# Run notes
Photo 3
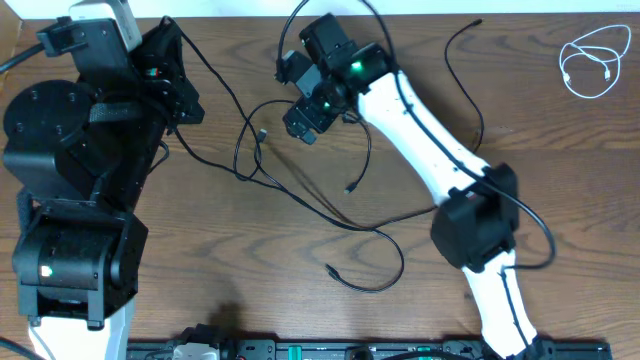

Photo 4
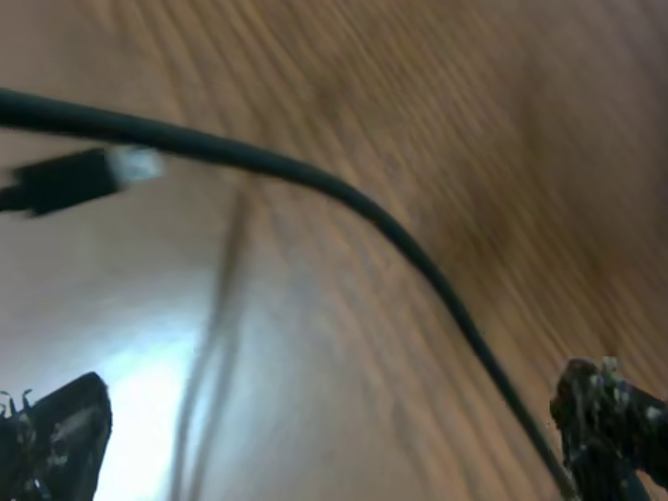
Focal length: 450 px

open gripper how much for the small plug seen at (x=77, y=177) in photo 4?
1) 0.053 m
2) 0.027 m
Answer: 2)
